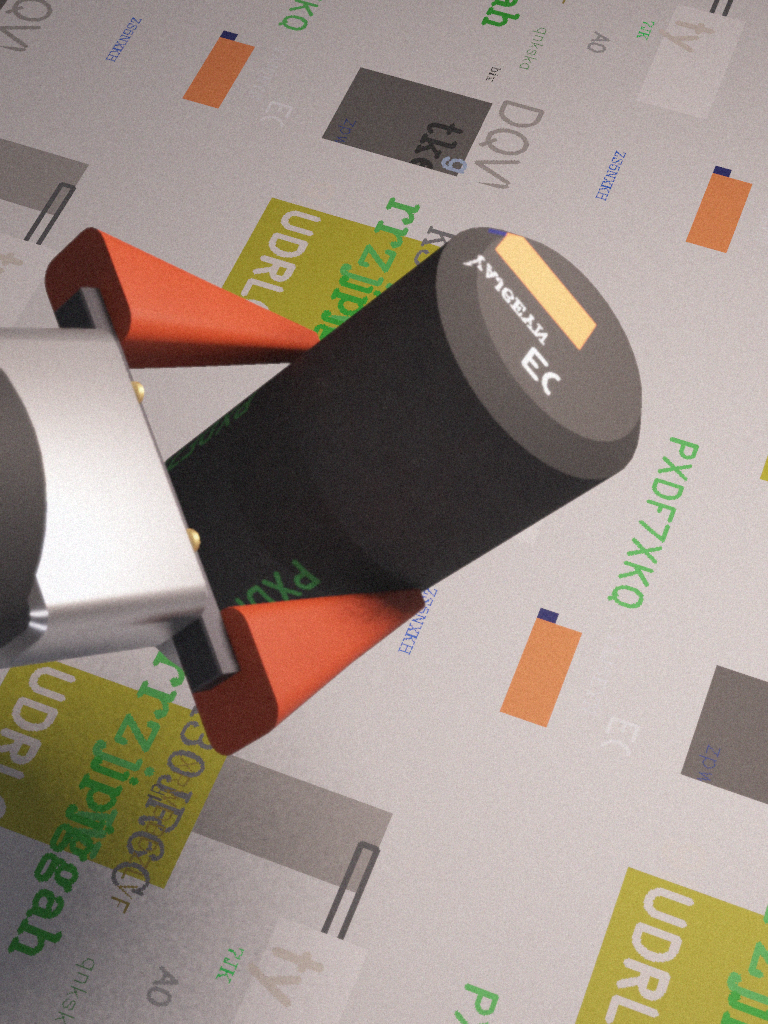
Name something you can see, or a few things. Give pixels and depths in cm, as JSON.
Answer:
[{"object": "jar", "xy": [416, 431], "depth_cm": 38.4}]

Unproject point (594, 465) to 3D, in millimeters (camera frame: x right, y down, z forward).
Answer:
(45, -10, 387)

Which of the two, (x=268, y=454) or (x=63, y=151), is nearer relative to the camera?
(x=268, y=454)

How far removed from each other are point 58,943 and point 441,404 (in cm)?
24.8

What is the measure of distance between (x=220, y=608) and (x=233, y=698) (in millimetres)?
62

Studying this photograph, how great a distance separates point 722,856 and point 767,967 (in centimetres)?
3.6

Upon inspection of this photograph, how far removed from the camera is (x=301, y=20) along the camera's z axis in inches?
29.30

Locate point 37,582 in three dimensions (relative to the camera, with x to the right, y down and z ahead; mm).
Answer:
(-63, 13, 335)

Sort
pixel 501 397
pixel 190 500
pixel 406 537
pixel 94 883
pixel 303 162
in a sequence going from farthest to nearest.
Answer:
pixel 303 162 > pixel 94 883 > pixel 190 500 > pixel 406 537 > pixel 501 397

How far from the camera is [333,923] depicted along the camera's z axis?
1.788ft

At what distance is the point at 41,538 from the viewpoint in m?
0.325

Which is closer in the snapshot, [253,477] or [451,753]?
[253,477]

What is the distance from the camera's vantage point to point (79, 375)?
0.366 m

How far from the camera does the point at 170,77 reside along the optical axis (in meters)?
0.728

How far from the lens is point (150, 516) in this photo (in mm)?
362

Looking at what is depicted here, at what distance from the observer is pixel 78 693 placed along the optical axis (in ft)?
1.923

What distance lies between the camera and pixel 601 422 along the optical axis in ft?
1.276

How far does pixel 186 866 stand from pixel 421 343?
236 millimetres
